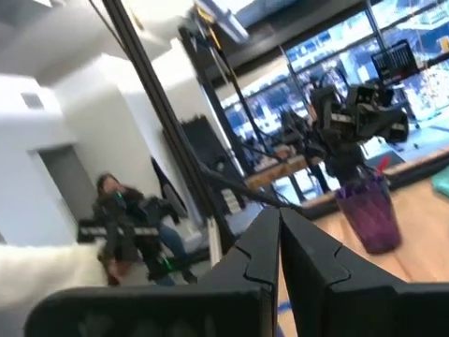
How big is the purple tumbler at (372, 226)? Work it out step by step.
True size ≈ 12.8 cm
Edges: (357, 179), (381, 253)
Size in the image = √((381 − 357)² + (253 − 179)²) = 78 px
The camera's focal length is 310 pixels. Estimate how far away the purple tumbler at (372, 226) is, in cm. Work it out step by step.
Distance = focal length × true size ÷ size in the image = 310 × 12.8 ÷ 78 = 50.9 cm
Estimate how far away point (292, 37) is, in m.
4.234
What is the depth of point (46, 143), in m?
4.004
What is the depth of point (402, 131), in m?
0.551
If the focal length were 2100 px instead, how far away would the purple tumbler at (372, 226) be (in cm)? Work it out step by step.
Distance = focal length × true size ÷ size in the image = 2100 × 12.8 ÷ 78 = 344.6 cm
